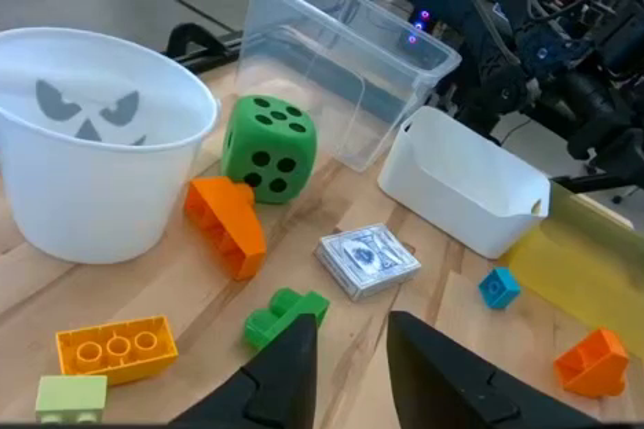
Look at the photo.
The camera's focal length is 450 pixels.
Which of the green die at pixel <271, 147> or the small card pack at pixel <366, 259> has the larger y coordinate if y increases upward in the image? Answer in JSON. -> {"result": "the green die"}
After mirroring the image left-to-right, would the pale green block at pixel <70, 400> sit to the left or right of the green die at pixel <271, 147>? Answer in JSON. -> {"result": "right"}
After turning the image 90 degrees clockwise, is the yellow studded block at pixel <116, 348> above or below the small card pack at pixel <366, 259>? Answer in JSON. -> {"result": "above"}
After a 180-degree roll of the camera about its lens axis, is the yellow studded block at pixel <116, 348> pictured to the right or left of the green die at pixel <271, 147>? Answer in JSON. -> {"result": "right"}
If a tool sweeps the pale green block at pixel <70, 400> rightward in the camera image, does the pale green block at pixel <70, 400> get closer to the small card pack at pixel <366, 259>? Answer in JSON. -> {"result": "yes"}
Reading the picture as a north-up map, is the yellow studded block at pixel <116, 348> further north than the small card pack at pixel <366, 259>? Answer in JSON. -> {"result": "no"}
